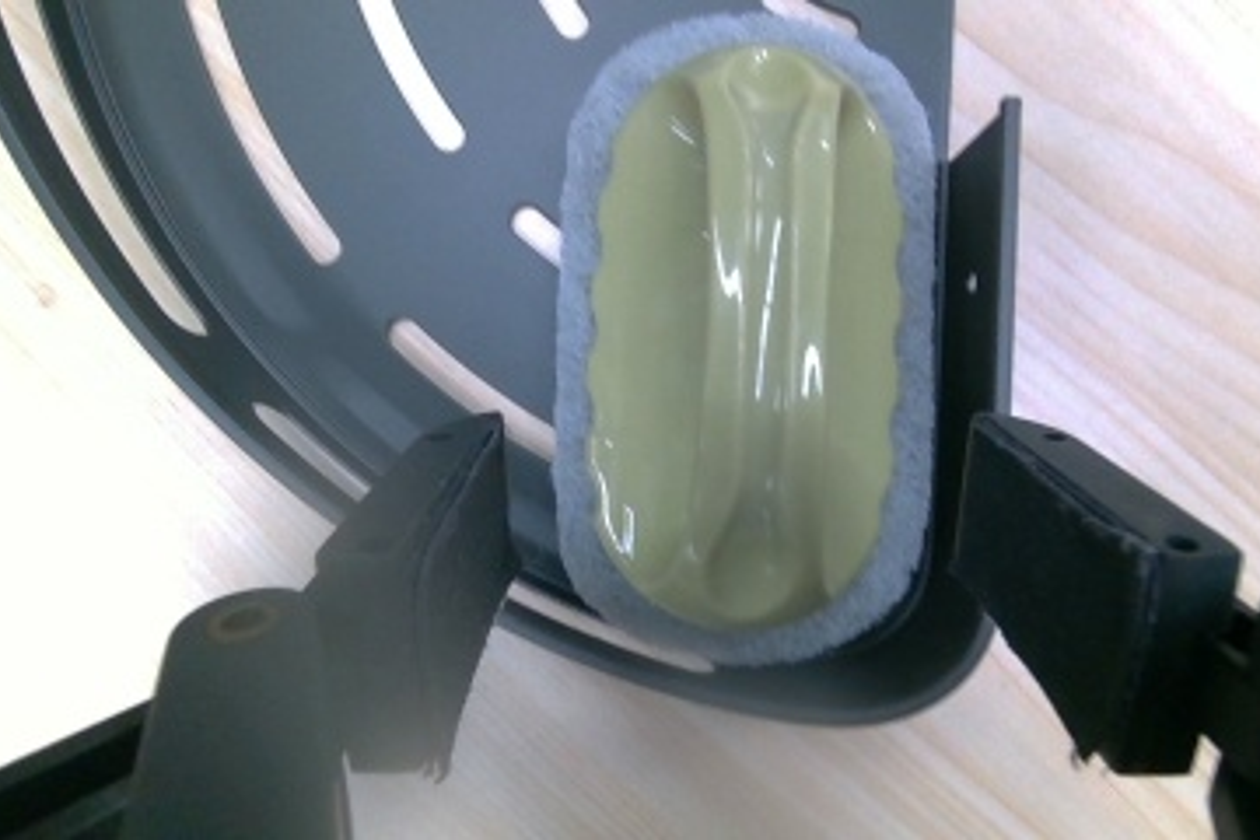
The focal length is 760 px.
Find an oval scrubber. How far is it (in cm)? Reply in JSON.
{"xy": [747, 218], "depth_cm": 14.1}
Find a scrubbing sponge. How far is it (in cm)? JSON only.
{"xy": [645, 589], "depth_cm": 14.8}
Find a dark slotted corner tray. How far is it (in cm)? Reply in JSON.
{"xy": [435, 267], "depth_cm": 18.4}
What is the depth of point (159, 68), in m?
0.184
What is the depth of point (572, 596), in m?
0.182
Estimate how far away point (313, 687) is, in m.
0.057
